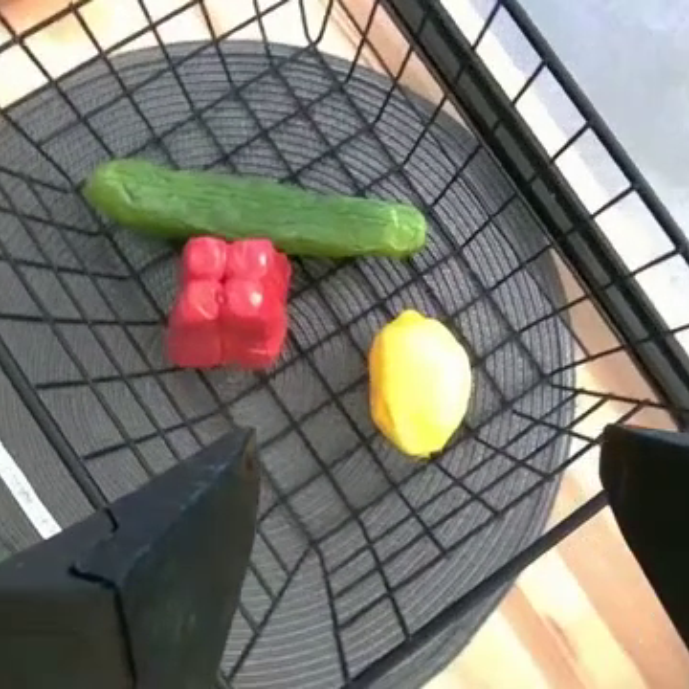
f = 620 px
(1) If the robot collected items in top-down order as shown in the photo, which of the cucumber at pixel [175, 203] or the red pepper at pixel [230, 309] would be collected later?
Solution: the red pepper
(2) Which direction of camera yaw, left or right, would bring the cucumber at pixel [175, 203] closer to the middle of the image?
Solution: left
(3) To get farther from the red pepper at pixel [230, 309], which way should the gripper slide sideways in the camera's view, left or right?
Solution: right
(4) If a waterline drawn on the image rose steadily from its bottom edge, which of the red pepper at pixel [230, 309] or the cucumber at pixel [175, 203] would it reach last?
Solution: the cucumber
